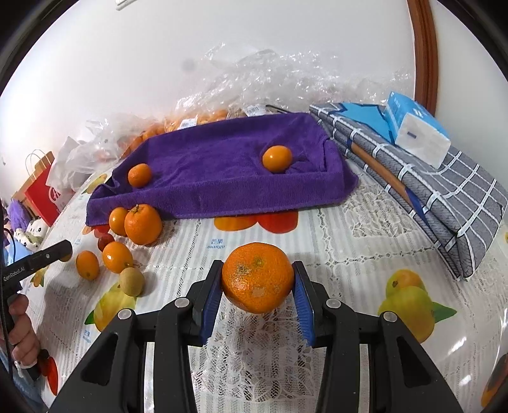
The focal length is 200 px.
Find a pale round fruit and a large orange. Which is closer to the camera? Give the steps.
Pale round fruit: at (131, 277), depth ≈ 13.5 cm
Large orange: at (258, 274), depth ≈ 9.6 cm
Comparison: 9.6 < 13.5
Closer to the camera: large orange
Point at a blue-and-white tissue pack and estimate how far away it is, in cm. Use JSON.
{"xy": [415, 131], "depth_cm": 18.2}
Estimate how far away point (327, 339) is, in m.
0.062
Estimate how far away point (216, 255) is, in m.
0.165
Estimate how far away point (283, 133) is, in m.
0.290
